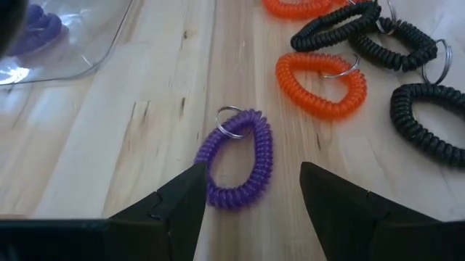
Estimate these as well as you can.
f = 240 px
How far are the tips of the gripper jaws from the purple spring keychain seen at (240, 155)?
3.0 centimetres
